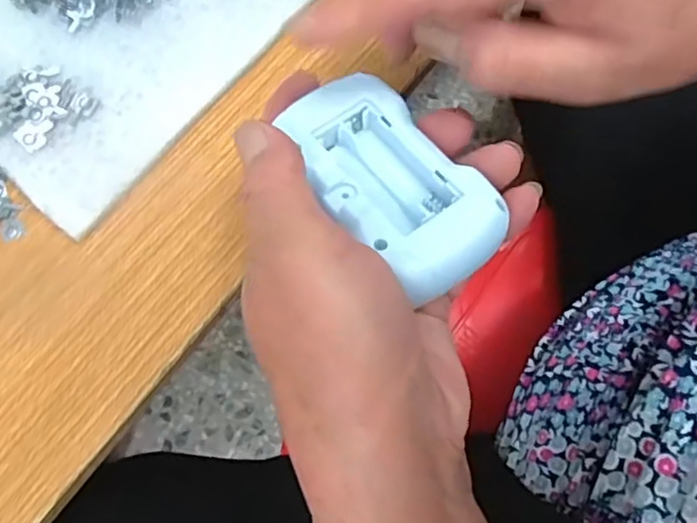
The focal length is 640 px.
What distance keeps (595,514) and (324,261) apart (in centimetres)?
16.5

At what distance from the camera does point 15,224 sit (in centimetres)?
25.8

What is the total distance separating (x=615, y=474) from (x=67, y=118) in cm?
26.5

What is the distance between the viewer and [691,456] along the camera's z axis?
0.759 feet

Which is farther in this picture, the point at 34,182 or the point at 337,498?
the point at 34,182

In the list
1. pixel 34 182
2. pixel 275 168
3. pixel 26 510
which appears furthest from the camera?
pixel 34 182

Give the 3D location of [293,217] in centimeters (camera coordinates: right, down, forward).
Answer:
(-1.6, -1.3, 18.5)

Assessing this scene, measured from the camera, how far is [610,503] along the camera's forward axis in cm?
25.1

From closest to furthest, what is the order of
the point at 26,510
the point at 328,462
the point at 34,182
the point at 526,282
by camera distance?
the point at 328,462 → the point at 26,510 → the point at 34,182 → the point at 526,282

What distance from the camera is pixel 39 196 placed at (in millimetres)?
253

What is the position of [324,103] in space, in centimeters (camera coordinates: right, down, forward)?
(-0.9, -5.6, 22.7)

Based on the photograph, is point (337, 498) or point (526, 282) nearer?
point (337, 498)

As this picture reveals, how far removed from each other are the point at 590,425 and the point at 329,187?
17.4cm

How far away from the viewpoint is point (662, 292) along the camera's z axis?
319 millimetres

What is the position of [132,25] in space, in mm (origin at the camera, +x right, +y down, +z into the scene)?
(-94, -103, 276)

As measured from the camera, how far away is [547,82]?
20.0 centimetres

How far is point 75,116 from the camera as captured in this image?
10.31 inches

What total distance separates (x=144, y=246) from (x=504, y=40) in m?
0.157

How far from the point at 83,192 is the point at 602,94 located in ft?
0.643

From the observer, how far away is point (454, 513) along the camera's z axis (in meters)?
0.189

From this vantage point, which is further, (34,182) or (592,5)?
(34,182)

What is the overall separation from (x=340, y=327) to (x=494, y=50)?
99mm

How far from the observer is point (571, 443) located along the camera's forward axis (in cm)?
29.6
